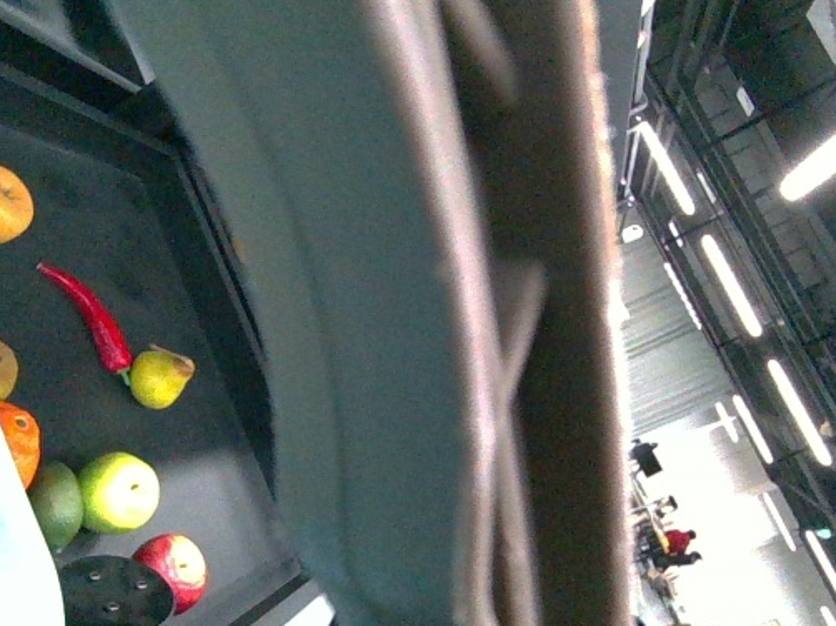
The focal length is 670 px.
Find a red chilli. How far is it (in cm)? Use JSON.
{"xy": [114, 350], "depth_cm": 76.0}
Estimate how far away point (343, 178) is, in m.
0.066
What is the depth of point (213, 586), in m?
0.767
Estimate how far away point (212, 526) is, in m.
0.812
